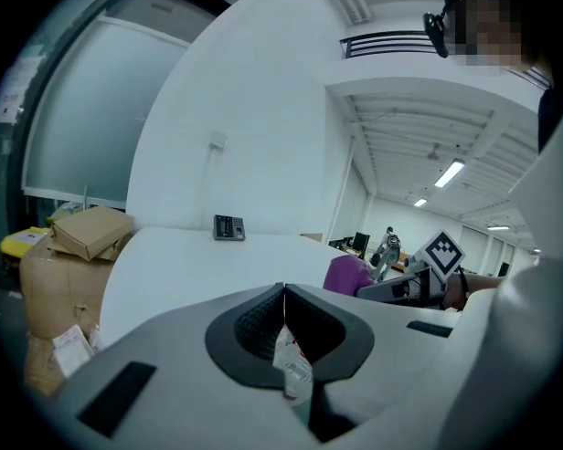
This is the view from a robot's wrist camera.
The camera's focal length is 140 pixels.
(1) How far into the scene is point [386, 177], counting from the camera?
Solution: Roughly 342.7 cm.
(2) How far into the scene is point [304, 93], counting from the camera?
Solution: Roughly 95.8 cm.
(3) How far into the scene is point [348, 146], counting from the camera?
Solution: Roughly 200.5 cm.
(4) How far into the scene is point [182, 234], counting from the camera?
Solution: Roughly 57.5 cm.
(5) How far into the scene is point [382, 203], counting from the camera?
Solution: Roughly 407.5 cm.
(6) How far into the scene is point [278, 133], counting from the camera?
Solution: Roughly 92.1 cm.
